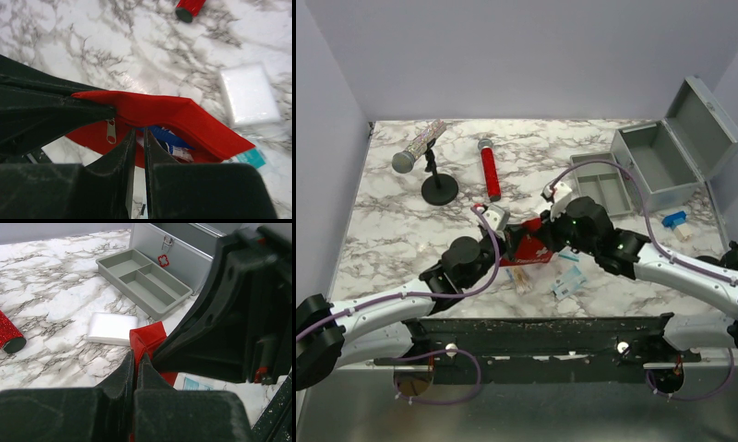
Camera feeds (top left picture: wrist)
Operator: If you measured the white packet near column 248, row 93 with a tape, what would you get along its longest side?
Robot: It comes to about 11.9 cm.
